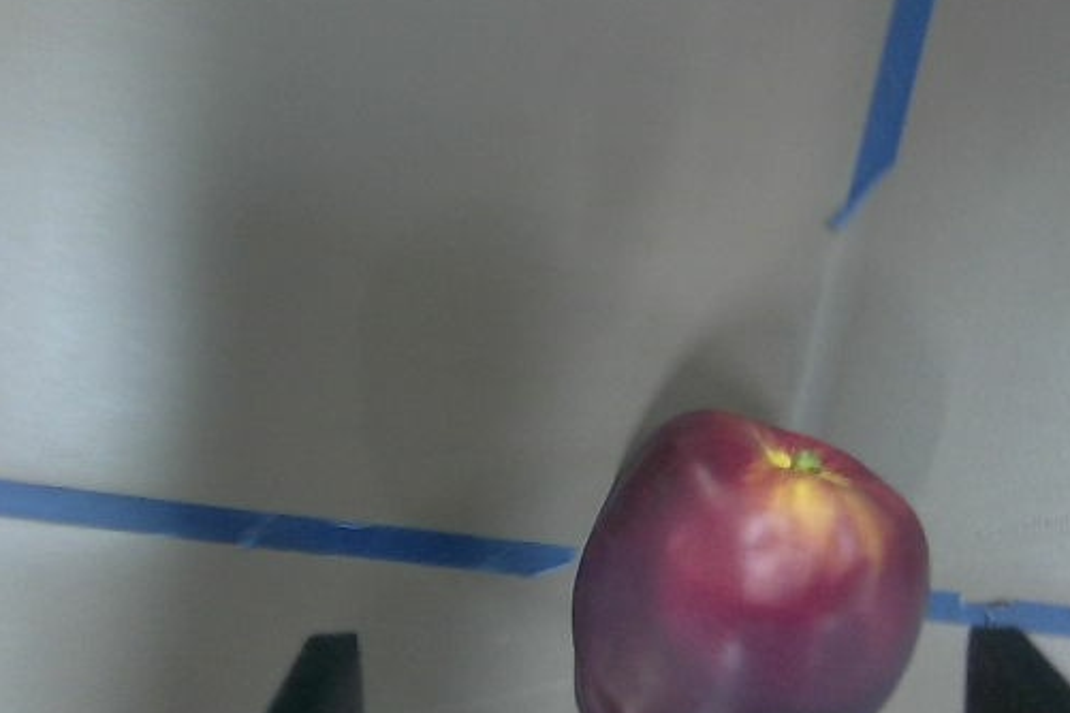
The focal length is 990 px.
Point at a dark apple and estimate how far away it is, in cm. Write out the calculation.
Pixel: (752, 581)
Edge pixels: (583, 551), (898, 677)
Span in the image = sqrt((898 - 583)**2 + (677 - 551)**2) = 339 px
Real span ~ 8.0 cm
Distance from the camera = focal length * real span / span in the image = 990 * 8.0 / 339 = 23.4 cm
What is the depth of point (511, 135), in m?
0.238
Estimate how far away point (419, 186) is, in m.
0.239
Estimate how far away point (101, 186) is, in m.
0.232
